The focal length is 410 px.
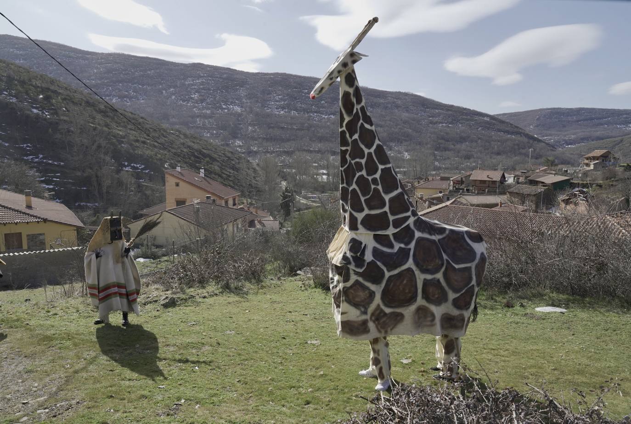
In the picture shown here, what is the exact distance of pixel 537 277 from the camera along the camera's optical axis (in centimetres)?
954

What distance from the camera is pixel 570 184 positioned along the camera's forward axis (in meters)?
42.2

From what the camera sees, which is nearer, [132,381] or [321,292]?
[132,381]

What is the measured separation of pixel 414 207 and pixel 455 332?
1.38m

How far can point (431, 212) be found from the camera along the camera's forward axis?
19828mm

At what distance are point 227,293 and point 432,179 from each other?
1675 inches

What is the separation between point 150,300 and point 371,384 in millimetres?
5700

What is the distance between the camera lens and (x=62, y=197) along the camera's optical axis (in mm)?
33500

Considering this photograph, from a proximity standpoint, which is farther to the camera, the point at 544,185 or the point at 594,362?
the point at 544,185

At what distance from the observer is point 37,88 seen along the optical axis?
138 ft

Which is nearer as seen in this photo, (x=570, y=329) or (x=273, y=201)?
(x=570, y=329)

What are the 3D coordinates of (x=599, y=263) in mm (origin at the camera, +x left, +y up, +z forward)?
(-6152, -1121, 8898)

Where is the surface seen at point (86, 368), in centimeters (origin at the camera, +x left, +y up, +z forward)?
(289, -197, 517)

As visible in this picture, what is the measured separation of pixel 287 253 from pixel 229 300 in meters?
4.67

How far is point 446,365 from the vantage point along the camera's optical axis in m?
4.57

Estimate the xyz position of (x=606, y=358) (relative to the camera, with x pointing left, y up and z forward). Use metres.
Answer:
(-4.11, -2.07, 5.79)

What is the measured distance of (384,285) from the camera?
13.4 ft

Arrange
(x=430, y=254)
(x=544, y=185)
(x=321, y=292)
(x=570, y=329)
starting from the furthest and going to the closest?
(x=544, y=185)
(x=321, y=292)
(x=570, y=329)
(x=430, y=254)

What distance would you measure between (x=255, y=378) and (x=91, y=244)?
11.8ft

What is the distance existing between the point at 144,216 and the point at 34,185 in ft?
33.8

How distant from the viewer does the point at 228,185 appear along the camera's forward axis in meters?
41.1

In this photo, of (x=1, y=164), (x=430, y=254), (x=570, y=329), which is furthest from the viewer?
(x=1, y=164)

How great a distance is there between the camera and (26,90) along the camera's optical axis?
135 feet
